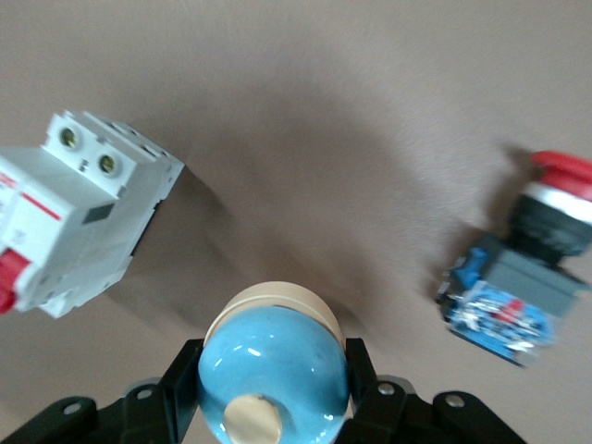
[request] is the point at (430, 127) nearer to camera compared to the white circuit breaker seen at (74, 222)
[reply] no
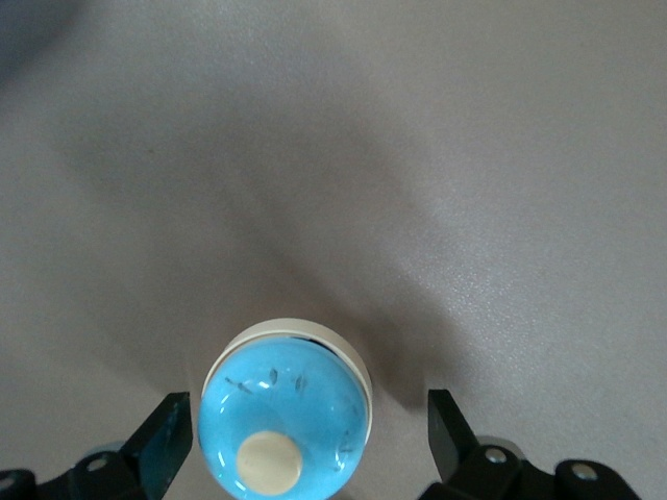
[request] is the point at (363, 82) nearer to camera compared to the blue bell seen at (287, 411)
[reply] no
